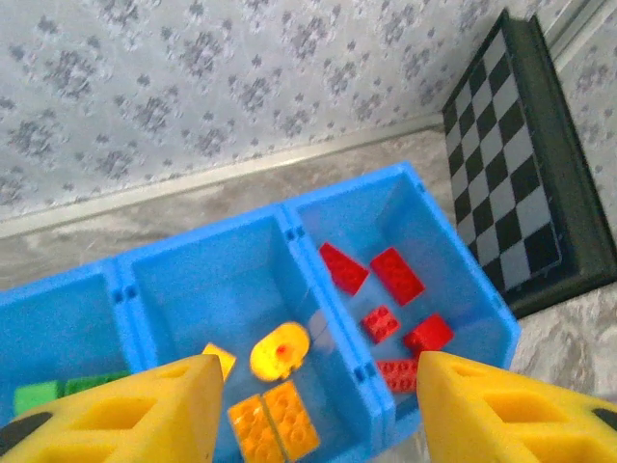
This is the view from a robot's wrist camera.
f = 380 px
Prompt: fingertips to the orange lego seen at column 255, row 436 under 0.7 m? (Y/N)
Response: Y

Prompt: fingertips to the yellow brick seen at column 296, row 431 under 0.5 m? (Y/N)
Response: Y

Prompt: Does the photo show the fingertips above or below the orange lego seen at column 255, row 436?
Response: above

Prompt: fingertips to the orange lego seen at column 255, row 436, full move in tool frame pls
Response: 0.056 m to the left, 0.249 m down, 0.163 m forward

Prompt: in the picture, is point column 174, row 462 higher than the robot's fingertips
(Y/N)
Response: N

